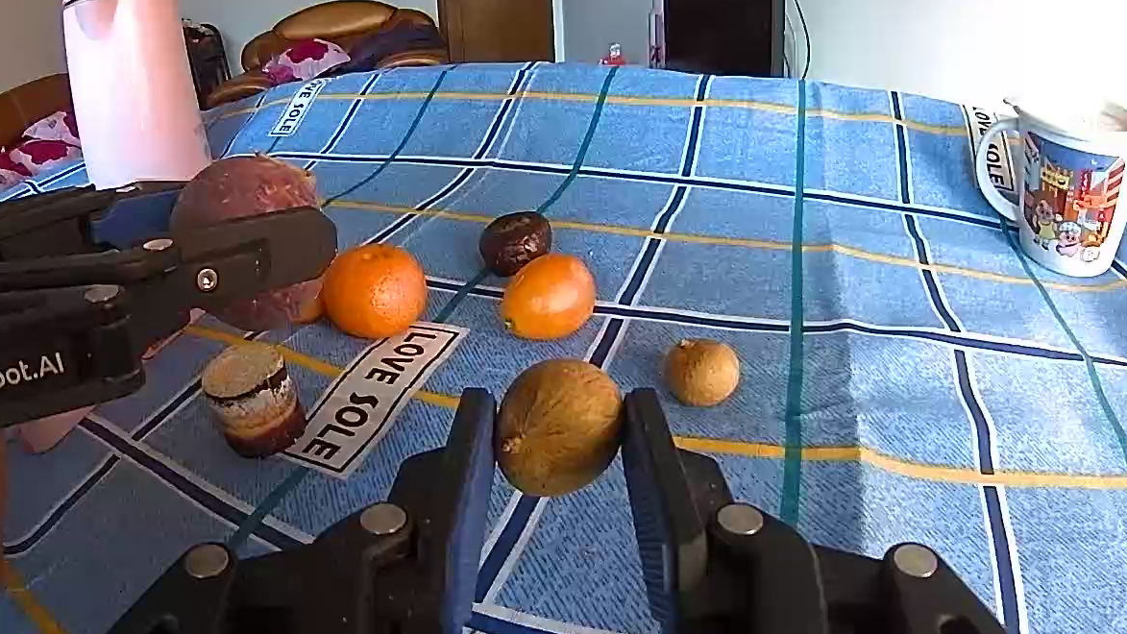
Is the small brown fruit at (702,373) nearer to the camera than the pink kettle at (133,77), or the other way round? The small brown fruit
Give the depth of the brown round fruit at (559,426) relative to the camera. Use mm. Roughly 108 millimetres
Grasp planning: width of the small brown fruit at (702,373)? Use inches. Roughly 1.1 inches
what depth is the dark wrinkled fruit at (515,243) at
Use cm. Roughly 29.1 centimetres
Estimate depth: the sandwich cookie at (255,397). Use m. Roughly 0.178 metres
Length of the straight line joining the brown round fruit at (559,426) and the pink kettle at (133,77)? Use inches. Roughly 20.6 inches
